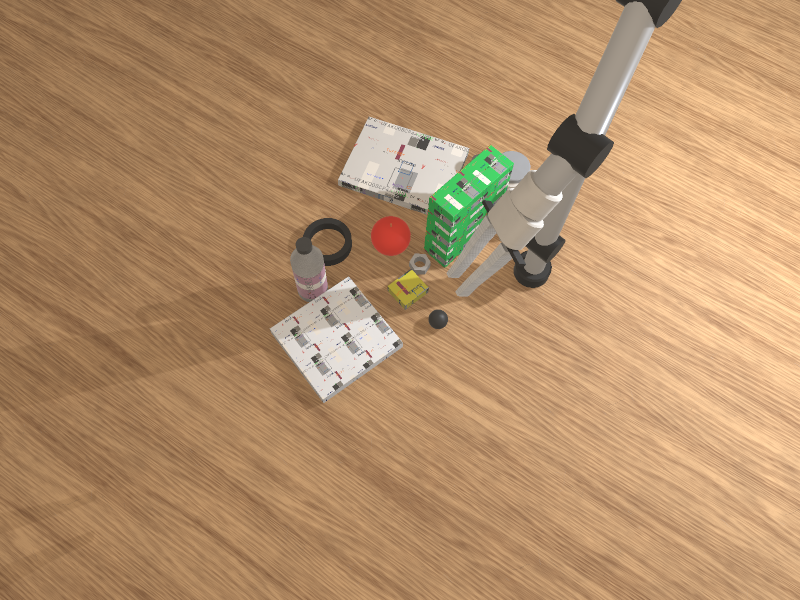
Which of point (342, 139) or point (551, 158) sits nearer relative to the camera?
point (551, 158)

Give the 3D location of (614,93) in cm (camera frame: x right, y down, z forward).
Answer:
(26.5, -25.5, 90.9)

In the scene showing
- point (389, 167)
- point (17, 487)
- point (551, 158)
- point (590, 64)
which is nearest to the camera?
point (551, 158)

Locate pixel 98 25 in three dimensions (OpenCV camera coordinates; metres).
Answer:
(-0.739, -0.673, 1.805)

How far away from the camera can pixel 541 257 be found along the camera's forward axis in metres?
1.413

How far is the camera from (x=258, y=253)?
5.089ft

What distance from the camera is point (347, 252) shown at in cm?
153.8

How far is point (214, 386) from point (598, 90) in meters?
0.904

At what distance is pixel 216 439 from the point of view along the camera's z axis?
1385 millimetres

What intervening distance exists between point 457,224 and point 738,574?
805 millimetres

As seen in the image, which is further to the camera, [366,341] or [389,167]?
[389,167]

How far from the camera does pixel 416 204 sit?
1582mm

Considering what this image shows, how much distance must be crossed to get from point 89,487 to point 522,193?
3.107 feet

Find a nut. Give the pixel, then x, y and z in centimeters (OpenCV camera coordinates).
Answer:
(422,259), at (4.7, -8.5, 154.1)

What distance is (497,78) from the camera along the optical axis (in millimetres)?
1761

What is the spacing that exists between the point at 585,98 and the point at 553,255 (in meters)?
0.530

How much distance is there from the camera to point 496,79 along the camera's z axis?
175.9 centimetres

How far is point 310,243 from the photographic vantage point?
4.422ft
